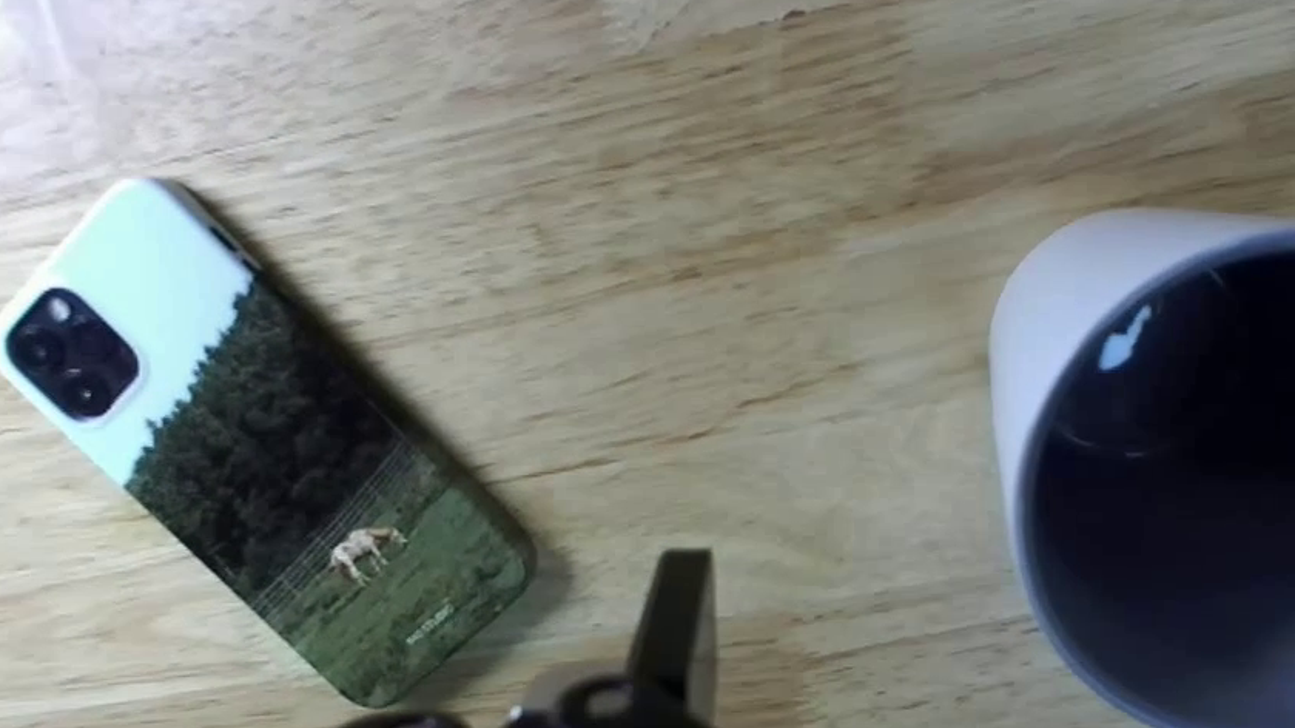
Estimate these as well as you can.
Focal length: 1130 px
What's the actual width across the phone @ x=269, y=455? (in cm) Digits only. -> 7.6
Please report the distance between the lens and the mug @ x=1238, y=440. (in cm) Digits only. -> 28.0
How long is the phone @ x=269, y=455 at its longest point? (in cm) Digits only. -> 14.9
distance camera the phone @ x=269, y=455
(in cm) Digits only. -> 30.8
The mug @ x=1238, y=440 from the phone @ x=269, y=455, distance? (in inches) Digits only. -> 10.0
